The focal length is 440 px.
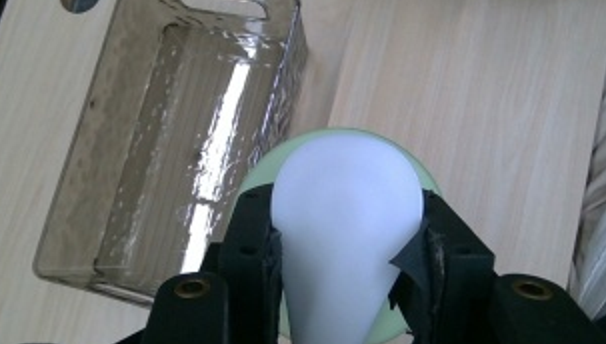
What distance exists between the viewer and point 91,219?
385mm

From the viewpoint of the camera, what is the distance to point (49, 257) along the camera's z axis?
13.34 inches

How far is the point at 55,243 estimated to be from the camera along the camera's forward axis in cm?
34.4

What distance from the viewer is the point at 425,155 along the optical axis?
0.383 meters

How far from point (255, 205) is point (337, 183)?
0.067ft

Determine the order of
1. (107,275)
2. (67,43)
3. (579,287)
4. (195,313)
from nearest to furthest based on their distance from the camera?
1. (195,313)
2. (579,287)
3. (107,275)
4. (67,43)

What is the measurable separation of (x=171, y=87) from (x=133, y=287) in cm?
19.3

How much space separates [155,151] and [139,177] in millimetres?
29

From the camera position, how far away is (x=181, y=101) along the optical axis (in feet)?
1.392

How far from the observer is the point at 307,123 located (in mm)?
403

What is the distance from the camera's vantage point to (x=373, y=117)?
0.396m

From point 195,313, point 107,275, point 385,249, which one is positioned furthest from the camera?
point 107,275

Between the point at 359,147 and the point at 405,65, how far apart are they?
0.330m

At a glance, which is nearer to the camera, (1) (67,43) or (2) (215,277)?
(2) (215,277)

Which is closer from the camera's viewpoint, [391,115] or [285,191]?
[285,191]

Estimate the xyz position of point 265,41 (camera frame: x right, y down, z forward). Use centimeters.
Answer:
(-3.7, -12.5, 42.5)

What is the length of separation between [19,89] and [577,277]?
0.571 metres

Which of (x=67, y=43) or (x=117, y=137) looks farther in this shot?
(x=67, y=43)

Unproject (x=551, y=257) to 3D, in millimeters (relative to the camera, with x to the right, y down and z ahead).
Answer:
(202, 70, 351)

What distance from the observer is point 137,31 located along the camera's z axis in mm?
398

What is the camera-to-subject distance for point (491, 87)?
0.388 metres

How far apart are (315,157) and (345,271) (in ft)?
0.083

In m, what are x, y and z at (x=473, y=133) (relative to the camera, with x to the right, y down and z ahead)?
(0.148, -0.034, 0.382)
